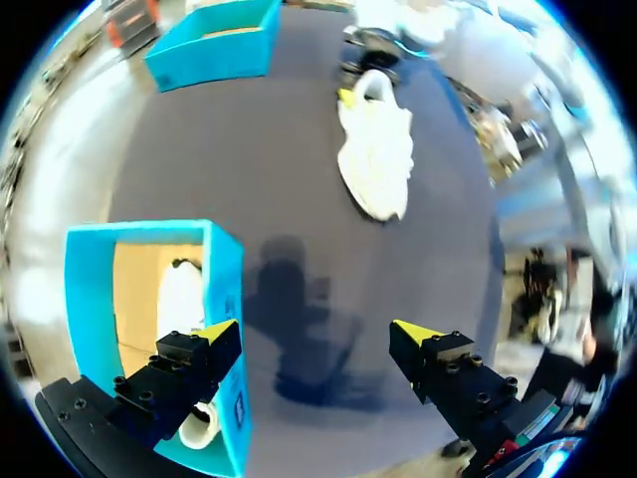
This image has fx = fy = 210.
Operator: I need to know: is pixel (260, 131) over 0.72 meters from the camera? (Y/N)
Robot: N.
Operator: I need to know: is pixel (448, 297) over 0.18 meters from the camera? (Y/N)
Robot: Y.
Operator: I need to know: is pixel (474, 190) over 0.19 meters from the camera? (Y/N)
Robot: Y.
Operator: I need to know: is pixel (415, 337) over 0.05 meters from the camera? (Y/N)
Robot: Y.
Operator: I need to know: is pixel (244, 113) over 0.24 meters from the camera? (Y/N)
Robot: Y.
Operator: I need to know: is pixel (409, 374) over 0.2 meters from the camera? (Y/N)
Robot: N.
